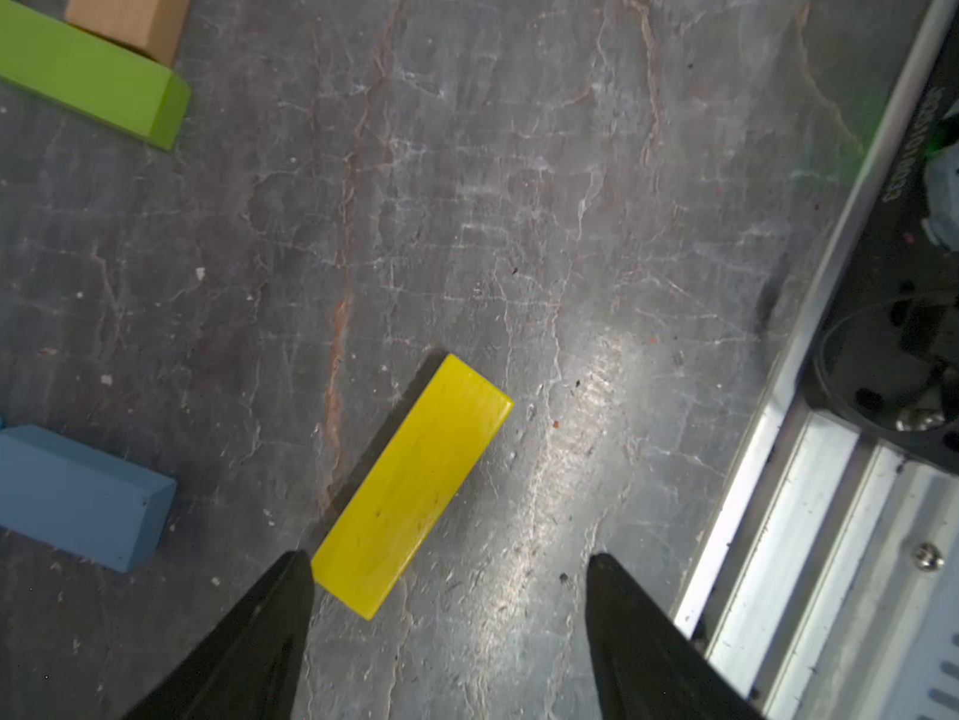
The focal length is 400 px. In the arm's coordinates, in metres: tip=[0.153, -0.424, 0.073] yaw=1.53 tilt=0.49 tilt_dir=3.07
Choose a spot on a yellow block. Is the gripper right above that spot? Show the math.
Yellow block: at (412, 486)
Where the gripper would land: (442, 506)
Offset right in the picture ≈ -0.010 m
Offset up in the picture ≈ 0.007 m
Picture right, in the arm's axes = (cos(yaw), sin(yaw)) = (cos(1.53), sin(1.53)) = (0.041, 0.999)
Picture up, in the arm's axes = (-sin(yaw), cos(yaw)) = (-0.999, 0.041)
Move = offset right × picture right + offset up × picture up = -0.010 × (0.041, 0.999) + 0.007 × (-0.999, 0.041) = (-0.007, -0.010) m
New position = tip + move = (0.153, -0.424) + (-0.007, -0.010) = (0.146, -0.434) m
Distance to move = √((-0.007)² + (-0.010)²) = 0.012 m
Lined up (within 0.02 m)? 0.012 < 0.02, so yes
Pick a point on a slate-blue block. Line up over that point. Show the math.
Slate-blue block: at (69, 495)
Where the gripper would land: (442, 506)
Offset right in the picture ≈ -0.129 m
Offset up in the picture ≈ 0.005 m
Picture right, in the arm's axes = (cos(yaw), sin(yaw)) = (cos(1.53), sin(1.53)) = (0.041, 0.999)
Picture up, in the arm's axes = (-sin(yaw), cos(yaw)) = (-0.999, 0.041)
Move = offset right × picture right + offset up × picture up = -0.129 × (0.041, 0.999) + 0.005 × (-0.999, 0.041) = (-0.010, -0.129) m
New position = tip + move = (0.153, -0.424) + (-0.010, -0.129) = (0.143, -0.553) m
Distance to move = √((-0.010)² + (-0.129)²) = 0.129 m
Lined up to begin with (within 0.02 m)? 0.129 ≥ 0.02, so no
